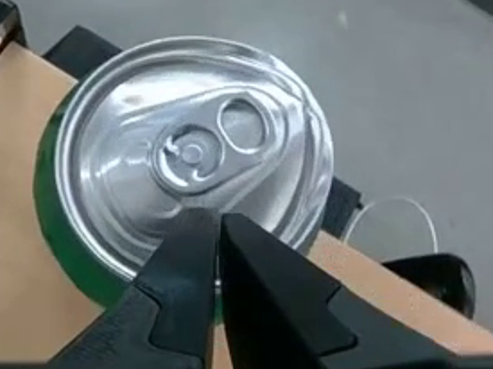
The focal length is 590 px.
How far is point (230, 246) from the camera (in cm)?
9.1
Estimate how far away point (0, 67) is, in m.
0.25
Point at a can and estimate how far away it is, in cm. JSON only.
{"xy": [189, 128], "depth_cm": 11.5}
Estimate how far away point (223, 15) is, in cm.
140.9
